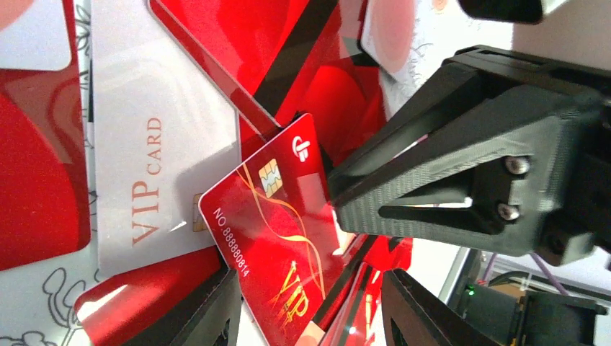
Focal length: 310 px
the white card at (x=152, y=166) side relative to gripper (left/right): left
